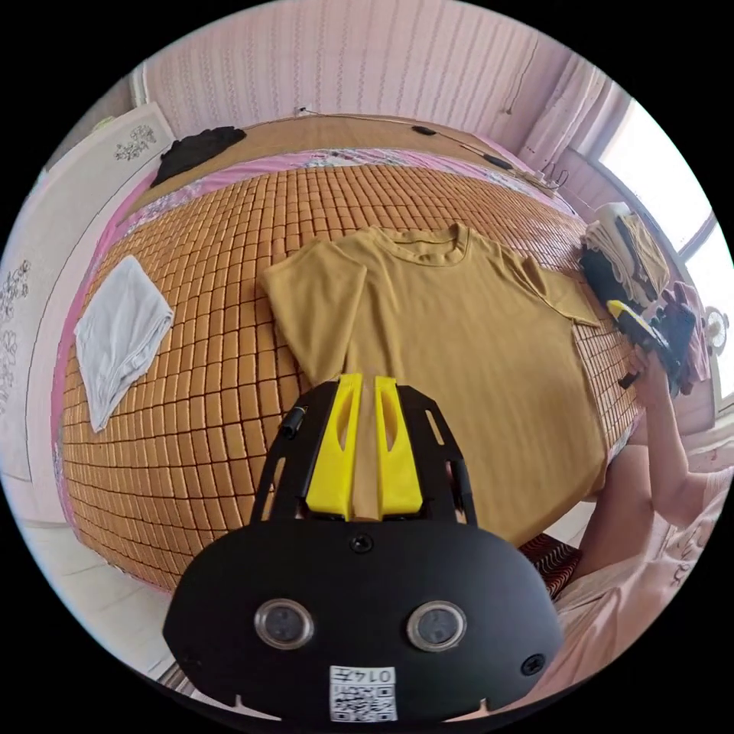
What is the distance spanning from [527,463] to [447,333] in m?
0.208

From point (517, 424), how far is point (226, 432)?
1.159ft

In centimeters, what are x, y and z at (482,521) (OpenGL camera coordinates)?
(13.3, -17.3, -20.1)

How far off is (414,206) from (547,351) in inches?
14.79

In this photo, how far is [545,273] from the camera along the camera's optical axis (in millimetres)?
354

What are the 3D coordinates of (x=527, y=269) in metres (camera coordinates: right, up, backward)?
(0.325, 0.217, -0.341)

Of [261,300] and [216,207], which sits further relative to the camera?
[216,207]

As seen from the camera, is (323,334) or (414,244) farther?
(414,244)

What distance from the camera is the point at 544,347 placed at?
0.286m

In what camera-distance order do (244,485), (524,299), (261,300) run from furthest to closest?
1. (524,299)
2. (261,300)
3. (244,485)

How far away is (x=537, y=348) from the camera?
11.14 inches

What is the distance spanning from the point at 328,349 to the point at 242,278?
17.5 cm

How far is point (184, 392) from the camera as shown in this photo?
0.677 ft

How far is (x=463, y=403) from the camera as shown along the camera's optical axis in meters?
0.242

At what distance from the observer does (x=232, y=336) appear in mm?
236

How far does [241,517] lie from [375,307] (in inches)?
11.54

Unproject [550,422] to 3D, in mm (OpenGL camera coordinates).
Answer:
(267, -70, -248)

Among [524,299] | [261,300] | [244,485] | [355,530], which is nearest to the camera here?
[355,530]

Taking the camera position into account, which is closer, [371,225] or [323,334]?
[323,334]

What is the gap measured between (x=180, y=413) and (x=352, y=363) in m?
0.221

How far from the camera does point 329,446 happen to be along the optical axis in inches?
3.10

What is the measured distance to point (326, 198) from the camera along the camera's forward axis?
1.107 ft

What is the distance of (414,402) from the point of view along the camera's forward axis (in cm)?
10.0
